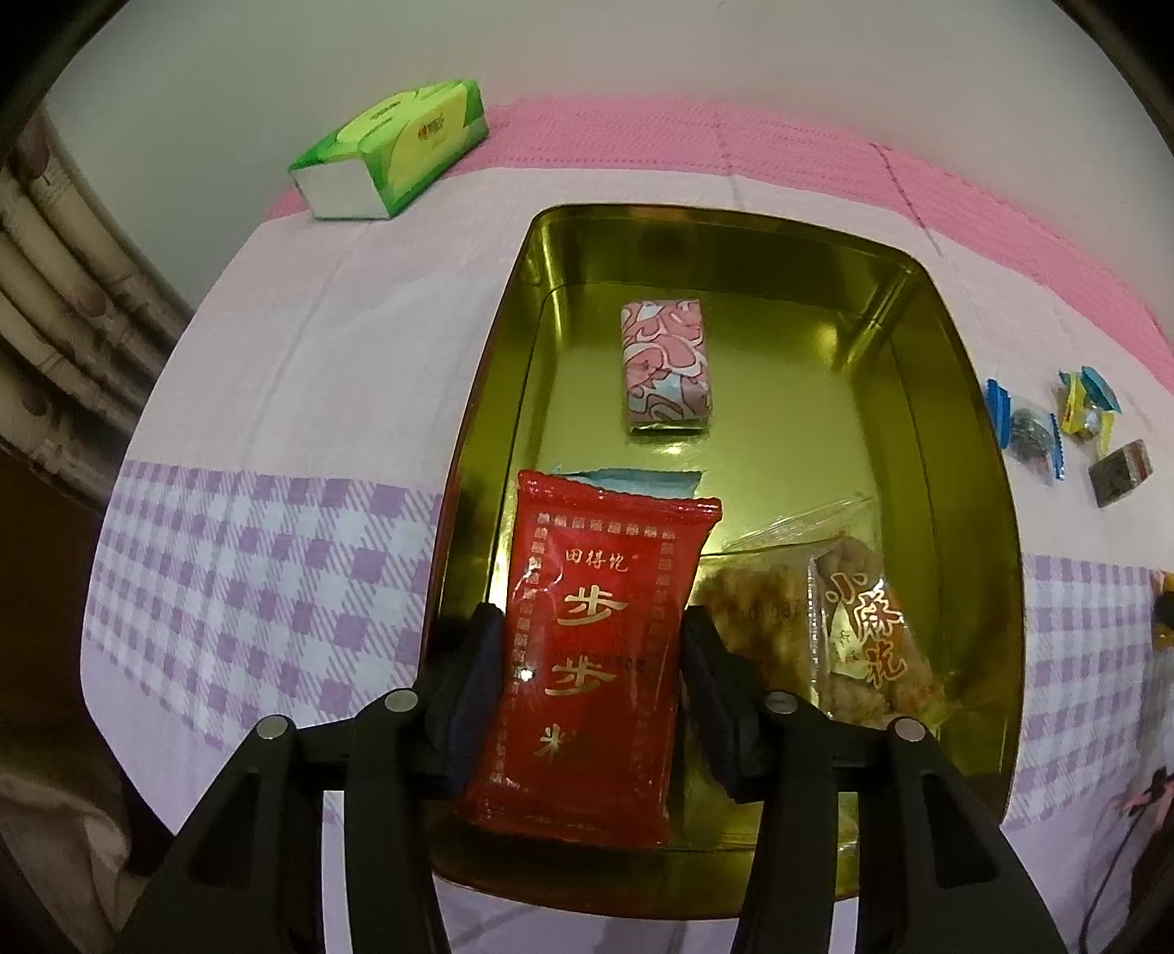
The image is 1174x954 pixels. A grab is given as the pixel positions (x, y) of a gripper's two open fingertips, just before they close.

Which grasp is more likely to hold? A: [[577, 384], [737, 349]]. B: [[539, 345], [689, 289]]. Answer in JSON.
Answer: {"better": "A", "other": "slips"}

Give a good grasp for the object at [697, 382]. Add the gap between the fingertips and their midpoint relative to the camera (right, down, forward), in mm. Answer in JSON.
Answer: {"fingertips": [[595, 373], [726, 372]], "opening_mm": 53, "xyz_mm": [29, -49, 172]}

